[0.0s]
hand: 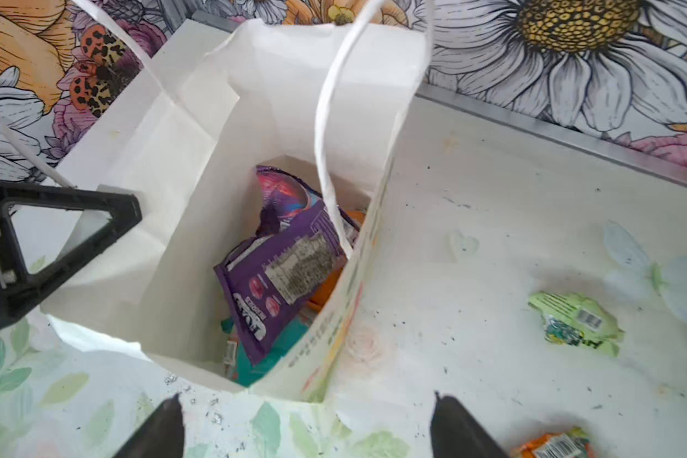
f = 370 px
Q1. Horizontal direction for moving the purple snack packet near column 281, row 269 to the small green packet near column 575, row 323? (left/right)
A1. right

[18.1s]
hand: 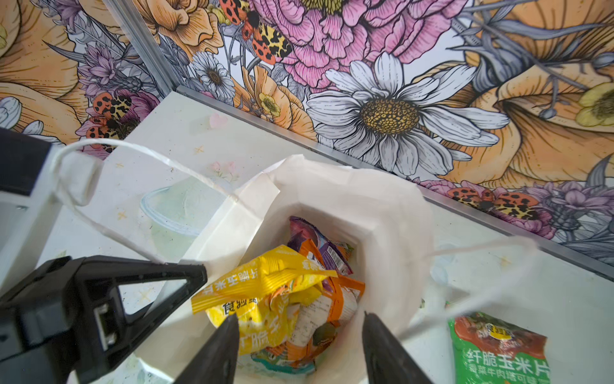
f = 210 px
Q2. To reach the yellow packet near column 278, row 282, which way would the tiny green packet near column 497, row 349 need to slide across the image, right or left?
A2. left

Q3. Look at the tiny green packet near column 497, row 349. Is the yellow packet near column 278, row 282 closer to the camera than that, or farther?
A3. closer

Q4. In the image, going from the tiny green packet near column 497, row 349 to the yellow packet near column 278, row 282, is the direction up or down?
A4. up

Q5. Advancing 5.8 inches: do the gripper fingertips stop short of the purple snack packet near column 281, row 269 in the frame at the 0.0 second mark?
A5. yep

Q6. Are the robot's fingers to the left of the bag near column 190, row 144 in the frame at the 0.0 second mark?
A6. nope

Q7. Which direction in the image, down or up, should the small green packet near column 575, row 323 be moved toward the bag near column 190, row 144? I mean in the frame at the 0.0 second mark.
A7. up

